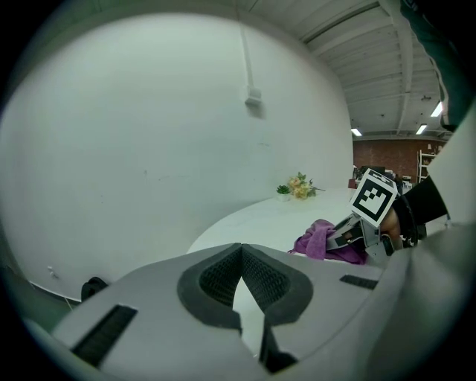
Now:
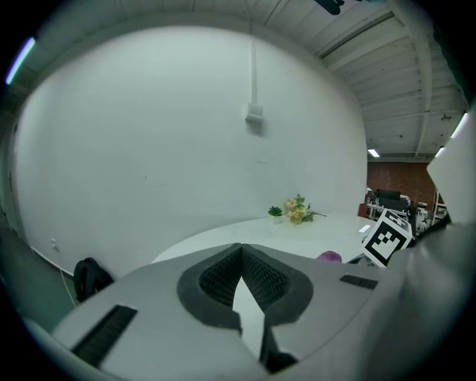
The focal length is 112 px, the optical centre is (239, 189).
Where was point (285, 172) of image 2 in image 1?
[285, 152]
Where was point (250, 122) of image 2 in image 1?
[249, 105]
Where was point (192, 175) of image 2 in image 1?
[197, 162]
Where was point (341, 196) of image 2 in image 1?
[333, 173]
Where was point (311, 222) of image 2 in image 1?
[314, 197]
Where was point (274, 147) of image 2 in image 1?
[273, 129]
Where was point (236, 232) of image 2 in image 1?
[253, 214]
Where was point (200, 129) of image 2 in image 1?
[200, 113]
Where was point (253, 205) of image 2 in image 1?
[261, 187]
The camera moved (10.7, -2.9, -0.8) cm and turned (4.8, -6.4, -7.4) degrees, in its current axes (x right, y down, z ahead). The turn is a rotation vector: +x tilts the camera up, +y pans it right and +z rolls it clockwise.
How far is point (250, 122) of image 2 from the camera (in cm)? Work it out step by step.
Match in image 1: (249, 105)
Lens distortion: too large to triangulate
Depth by eye ≈ 55.0 cm
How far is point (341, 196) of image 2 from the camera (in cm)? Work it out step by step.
Match in image 1: (333, 173)
Lens distortion: too large to triangulate
Depth by eye ≈ 89.6 cm
